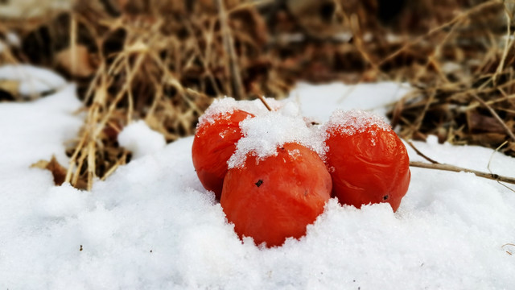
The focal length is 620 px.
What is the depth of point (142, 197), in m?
0.38
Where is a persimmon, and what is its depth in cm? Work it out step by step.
Pixel: (276, 194)
Edge pixels: (228, 220), (326, 167)
Apparent size = sqrt((326 - 228)^2 + (220 - 167)^2) = 111 px
True size: about 5.7 cm
Depth = focal length * true size / apparent size = 620 * 5.7 / 111 = 31.8 cm
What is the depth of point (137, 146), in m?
0.45
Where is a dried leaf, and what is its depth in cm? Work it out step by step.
Pixel: (76, 61)
Edge pixels: (57, 53), (94, 71)
Apparent size = sqrt((94 - 57)^2 + (71 - 53)^2) = 41 px
True size: about 3.9 cm
Depth = focal length * true size / apparent size = 620 * 3.9 / 41 = 59.0 cm
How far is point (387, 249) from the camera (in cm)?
31.8
